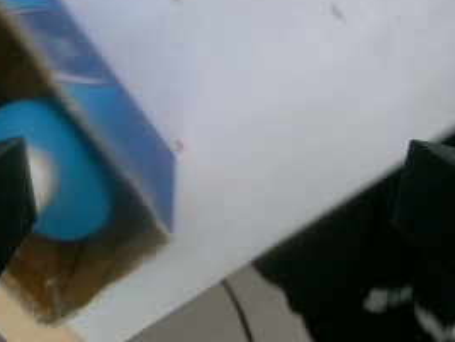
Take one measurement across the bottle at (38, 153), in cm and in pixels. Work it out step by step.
Real span ≈ 8.2 cm
Endpoints: (6, 104), (91, 234)
Span in the image = √((91 − 6)² + (234 − 104)²) = 155 px
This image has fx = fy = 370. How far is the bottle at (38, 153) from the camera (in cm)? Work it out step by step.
Depth = focal length × real span / span in the image = 370 × 8.2 / 155 = 19.6 cm
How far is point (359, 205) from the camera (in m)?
0.399
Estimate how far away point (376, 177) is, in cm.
36.7
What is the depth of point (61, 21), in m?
0.274
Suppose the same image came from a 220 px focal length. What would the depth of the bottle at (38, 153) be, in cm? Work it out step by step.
Depth = focal length × real span / span in the image = 220 × 8.2 / 155 = 11.6 cm
